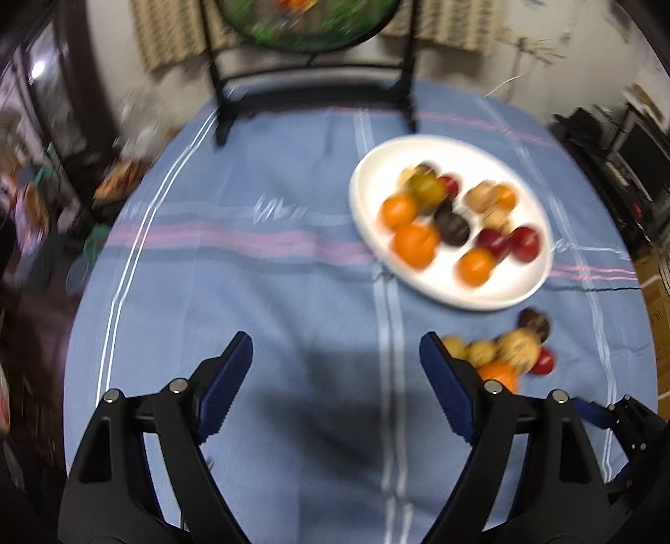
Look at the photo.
Given the point at (426, 201) and the point at (436, 92), return the one farther from the camera.
the point at (436, 92)
How far does the camera sit from the point at (365, 91)? Spell it out.
thirty-eight centimetres
Tell me the distance between the camera and the plate @ (503, 293). Spell it out.
twenty-two centimetres
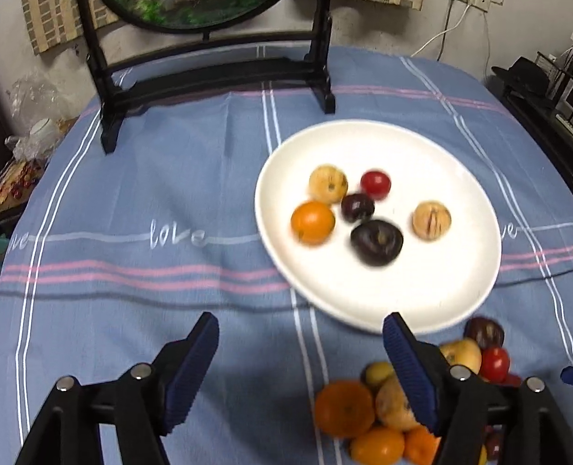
Given the white plate @ (461, 300) and the point at (356, 43), return the one farther from the camera.
the point at (356, 43)
How far does the camera sit from the point at (351, 185)? Spell it out.
thirty centimetres
Tell me the distance between the camera and the point at (120, 272). Spell it out.
twenty-four centimetres
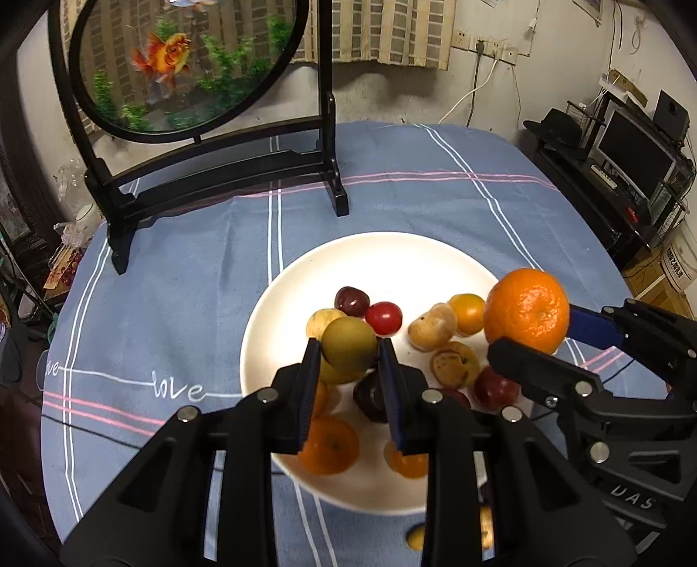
Given the point at (269, 346) and the blue tablecloth @ (174, 262), return the one farther from the camera.
the blue tablecloth @ (174, 262)
How far does the camera sit from the point at (488, 369)? Spell it out.
nineteen centimetres
Tell me the distance between the camera and the point at (476, 221). Spell it out.
thirty-two centimetres
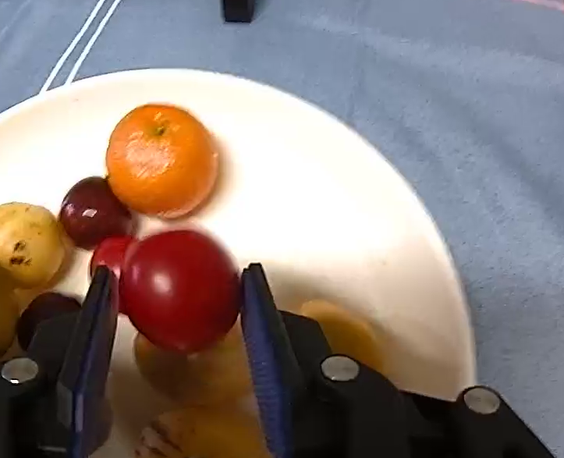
Given the white plate @ (343, 211) and the red tomato @ (179, 287), return the one farther from the camera.
the white plate
How far does the camera sit from the point at (556, 37)? Spell it out.
twenty-three centimetres
Tell me the distance between the camera and the point at (32, 443). Spell it out.
six centimetres
